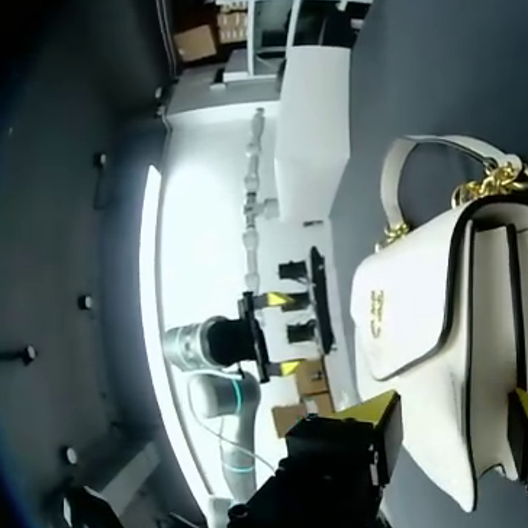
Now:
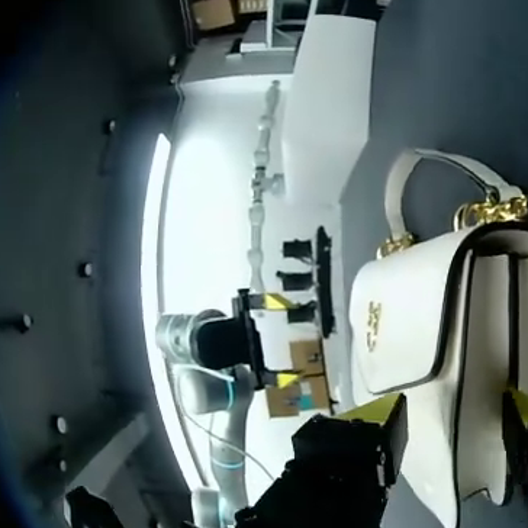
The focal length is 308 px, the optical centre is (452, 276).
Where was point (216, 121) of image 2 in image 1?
[205, 150]
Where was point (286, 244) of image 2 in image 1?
[281, 266]
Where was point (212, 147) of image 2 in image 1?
[202, 176]
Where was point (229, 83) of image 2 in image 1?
[215, 112]
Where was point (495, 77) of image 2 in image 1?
[434, 91]
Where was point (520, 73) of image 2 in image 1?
[448, 85]
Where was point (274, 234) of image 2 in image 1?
[270, 257]
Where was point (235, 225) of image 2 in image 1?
[231, 252]
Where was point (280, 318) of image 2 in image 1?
[281, 340]
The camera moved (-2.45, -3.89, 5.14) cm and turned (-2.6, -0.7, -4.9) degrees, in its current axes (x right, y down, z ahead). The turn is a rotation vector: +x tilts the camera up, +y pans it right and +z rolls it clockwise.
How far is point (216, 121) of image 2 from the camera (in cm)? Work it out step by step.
Match in image 1: (205, 150)
Lens distortion: too large to triangulate
Depth by eye ≈ 209.7 cm
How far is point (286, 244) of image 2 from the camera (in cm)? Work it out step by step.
Match in image 1: (281, 266)
Lens distortion: too large to triangulate
Depth by eye ≈ 187.0 cm
